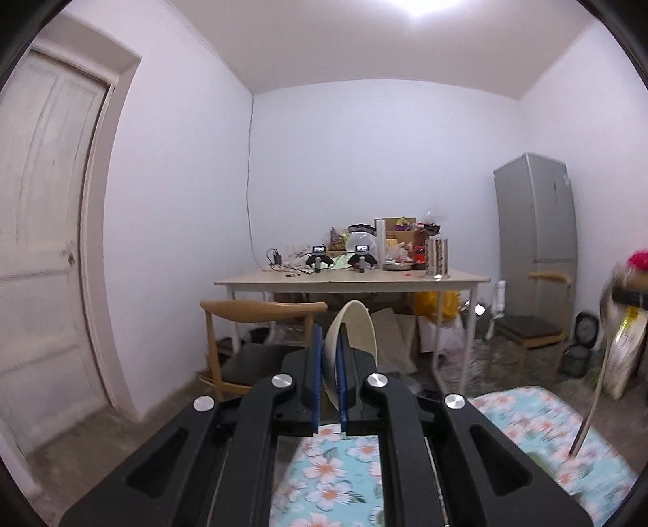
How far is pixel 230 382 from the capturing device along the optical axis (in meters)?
0.793

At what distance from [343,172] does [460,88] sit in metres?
1.798

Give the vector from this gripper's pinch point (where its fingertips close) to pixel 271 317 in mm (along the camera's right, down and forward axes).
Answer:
(-146, 87, 543)

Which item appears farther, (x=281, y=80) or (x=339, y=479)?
(x=281, y=80)

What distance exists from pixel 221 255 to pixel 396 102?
7.501ft

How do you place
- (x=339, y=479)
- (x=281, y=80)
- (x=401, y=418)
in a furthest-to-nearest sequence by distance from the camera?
(x=281, y=80), (x=339, y=479), (x=401, y=418)

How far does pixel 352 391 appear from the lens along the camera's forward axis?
7.6 cm

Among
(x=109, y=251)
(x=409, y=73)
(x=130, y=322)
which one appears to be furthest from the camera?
(x=409, y=73)

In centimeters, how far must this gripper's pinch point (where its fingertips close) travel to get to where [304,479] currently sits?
32.6

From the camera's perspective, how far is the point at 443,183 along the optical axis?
206.9 centimetres

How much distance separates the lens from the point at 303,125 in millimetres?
2256

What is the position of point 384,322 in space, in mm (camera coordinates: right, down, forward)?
(378, 305, 1511)

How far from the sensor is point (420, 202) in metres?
2.124

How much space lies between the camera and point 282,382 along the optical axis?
0.078 meters

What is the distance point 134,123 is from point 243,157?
1.421 m

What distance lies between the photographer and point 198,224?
1.650 metres

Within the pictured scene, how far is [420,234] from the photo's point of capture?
4.642 feet

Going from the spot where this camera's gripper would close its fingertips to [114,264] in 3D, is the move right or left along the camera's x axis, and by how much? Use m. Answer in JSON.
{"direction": "left", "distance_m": 1.051}

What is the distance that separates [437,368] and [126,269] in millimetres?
2002

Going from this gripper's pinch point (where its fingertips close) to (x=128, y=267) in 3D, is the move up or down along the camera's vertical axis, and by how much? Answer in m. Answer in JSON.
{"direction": "up", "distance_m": 0.066}

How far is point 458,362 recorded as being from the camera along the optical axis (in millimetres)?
1471

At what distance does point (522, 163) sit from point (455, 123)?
2.953 ft

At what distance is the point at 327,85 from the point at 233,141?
120.7cm

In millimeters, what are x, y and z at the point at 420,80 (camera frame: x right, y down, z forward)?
(1070, -2142, 1991)

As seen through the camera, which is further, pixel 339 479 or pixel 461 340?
pixel 461 340

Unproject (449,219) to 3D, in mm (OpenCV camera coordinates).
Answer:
(1175, -503, 2086)

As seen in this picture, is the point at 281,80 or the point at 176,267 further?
the point at 281,80
